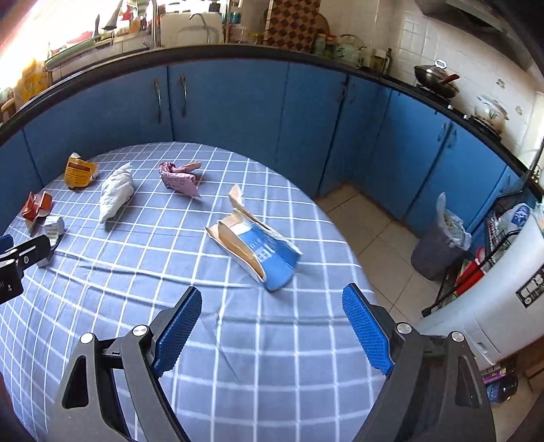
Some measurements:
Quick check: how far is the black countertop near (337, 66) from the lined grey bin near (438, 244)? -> about 931 mm
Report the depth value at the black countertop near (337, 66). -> about 615 mm
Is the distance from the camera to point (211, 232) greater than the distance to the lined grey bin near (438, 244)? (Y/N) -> N
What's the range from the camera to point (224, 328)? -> about 133 mm
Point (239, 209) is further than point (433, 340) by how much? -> about 116 mm
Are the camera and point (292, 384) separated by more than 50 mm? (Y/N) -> Y
